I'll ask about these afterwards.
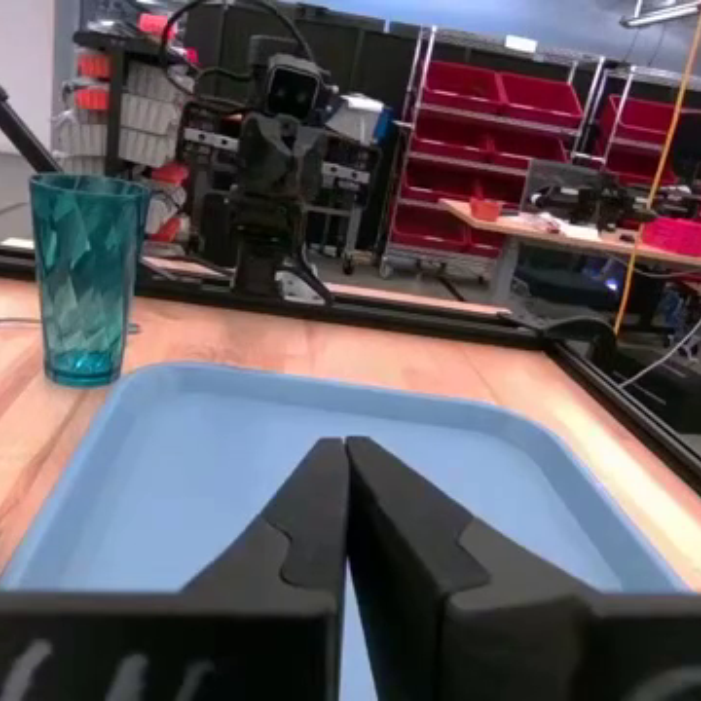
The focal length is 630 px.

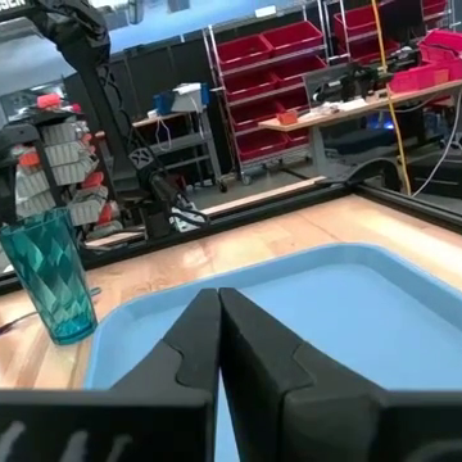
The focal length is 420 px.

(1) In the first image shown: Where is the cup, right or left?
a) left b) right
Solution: a)
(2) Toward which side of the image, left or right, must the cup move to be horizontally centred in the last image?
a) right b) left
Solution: a)
